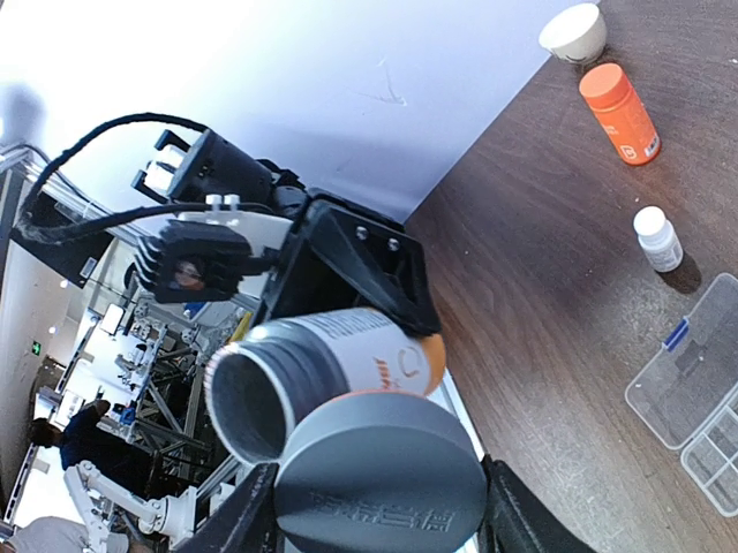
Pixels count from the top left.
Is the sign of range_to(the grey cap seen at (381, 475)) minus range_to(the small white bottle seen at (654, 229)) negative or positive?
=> Negative
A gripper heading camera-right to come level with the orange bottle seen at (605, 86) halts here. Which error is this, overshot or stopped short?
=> Stopped short
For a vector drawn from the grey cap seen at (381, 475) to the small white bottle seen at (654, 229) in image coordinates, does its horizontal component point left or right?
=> Right
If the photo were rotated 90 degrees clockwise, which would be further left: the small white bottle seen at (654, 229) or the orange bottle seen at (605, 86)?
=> The small white bottle
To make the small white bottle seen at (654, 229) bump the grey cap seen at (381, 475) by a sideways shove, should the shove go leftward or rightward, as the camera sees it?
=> Leftward
